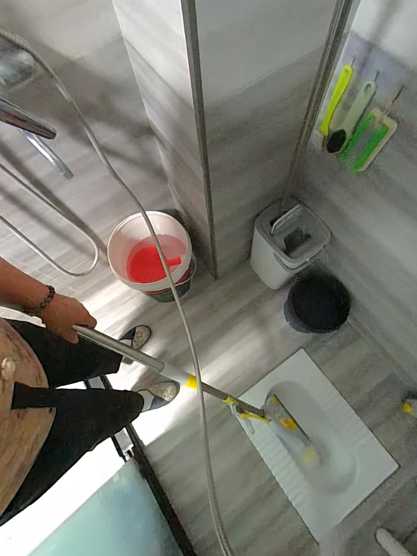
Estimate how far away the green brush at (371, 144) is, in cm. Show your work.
Opposite edges: (387, 114), (347, 168)
Real size across the line of sight: about 15.9 cm
Apparent size = sqrt((387 - 347)^2 + (168 - 114)^2) = 67 px
Focal length: about 250 px
Depth = focal length * real size / apparent size = 250 * 15.9 / 67 = 59.3 cm
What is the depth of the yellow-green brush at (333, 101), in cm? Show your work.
Opposite edges: (349, 64), (322, 135)
Real size across the line of sight: about 18.1 cm
Apparent size = sqrt((349 - 322)^2 + (135 - 64)^2) = 76 px
Depth = focal length * real size / apparent size = 250 * 18.1 / 76 = 59.5 cm
